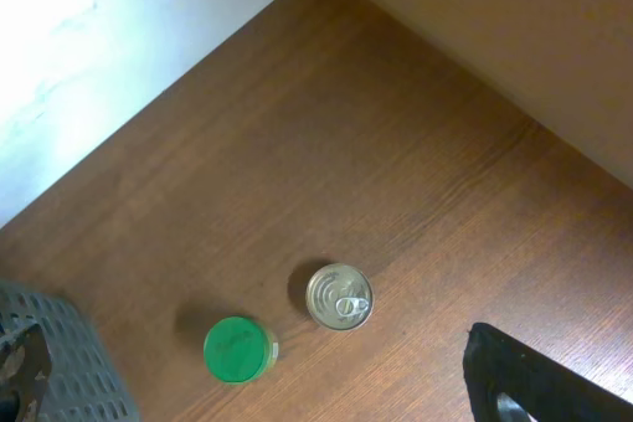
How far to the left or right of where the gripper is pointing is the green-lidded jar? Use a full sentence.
The arm's lateral step to align the jaws with the green-lidded jar is 0.019 metres left.
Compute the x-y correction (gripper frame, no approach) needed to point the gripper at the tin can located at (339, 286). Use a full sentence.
In the gripper frame, pointing the fingers straight at the tin can located at (339, 286) calls for a shift of 0.089 metres right and 0.213 metres down.
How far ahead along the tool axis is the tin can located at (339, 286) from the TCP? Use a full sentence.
Along the gripper's pointing direction, the tin can located at (339, 286) lies ahead of the fingertips by 0.306 metres.
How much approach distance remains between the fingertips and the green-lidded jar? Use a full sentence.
Looking down the gripper's axis, the fingertips are behind the green-lidded jar by 0.239 metres.
